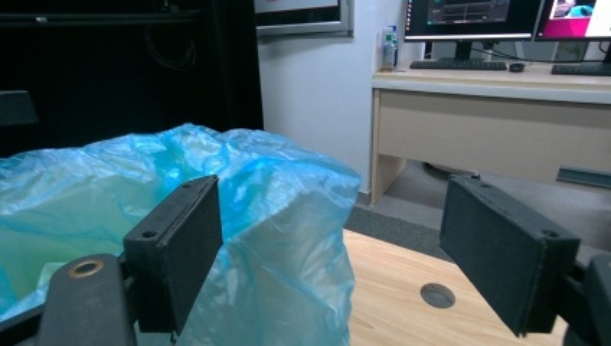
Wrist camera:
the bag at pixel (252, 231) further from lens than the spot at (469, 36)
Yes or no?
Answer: No
